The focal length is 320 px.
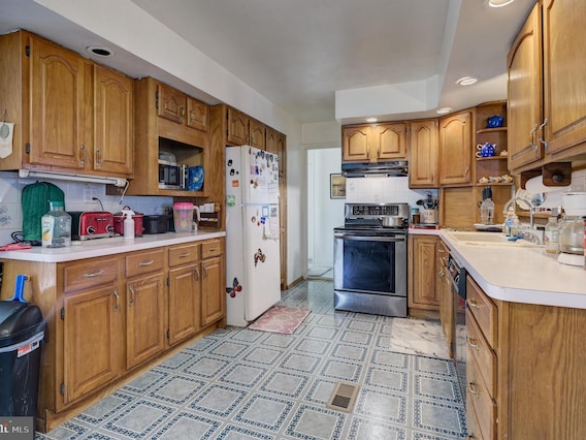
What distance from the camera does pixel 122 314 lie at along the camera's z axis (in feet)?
6.67

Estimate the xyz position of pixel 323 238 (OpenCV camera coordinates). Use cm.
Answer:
(57, 34, 599)

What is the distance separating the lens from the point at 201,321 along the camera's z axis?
278 centimetres

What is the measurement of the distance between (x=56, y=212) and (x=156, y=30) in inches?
55.7

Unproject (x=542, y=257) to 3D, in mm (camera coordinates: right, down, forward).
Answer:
(1188, 180, 1537)

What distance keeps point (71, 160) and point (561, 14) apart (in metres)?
2.65

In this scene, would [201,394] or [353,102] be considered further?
[353,102]

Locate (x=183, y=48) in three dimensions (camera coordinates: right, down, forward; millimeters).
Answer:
(-866, -1354, 2533)

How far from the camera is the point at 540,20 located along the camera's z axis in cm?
151

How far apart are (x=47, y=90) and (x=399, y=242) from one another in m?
3.12

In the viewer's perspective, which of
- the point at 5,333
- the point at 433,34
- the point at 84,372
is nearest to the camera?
the point at 5,333

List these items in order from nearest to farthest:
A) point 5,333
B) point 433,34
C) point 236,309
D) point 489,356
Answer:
point 489,356
point 5,333
point 433,34
point 236,309

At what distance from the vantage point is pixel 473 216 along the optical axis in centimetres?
354

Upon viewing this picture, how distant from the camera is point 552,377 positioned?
0.93 meters

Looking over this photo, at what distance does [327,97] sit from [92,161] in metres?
2.63

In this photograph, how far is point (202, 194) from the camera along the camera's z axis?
10.2ft

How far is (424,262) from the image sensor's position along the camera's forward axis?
3.35 m

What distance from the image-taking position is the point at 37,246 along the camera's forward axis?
76.4 inches

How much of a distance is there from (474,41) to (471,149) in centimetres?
165

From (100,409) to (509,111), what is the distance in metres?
3.05

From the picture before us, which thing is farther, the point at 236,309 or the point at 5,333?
the point at 236,309

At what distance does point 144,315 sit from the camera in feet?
7.24
